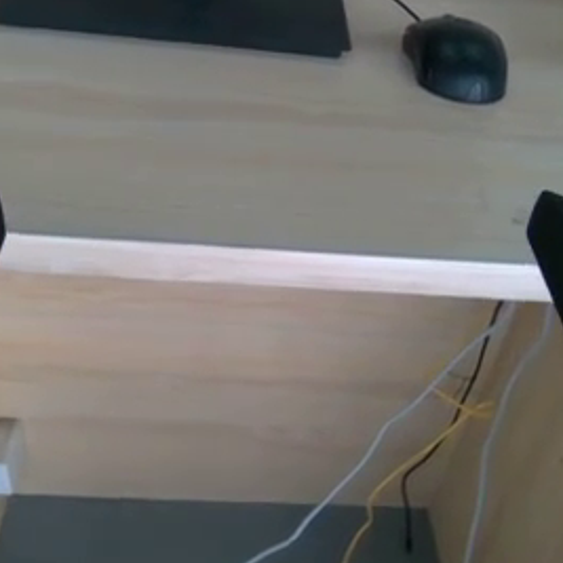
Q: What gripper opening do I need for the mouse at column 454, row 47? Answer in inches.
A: 2.2
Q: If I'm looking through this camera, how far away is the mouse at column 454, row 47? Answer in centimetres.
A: 37.6
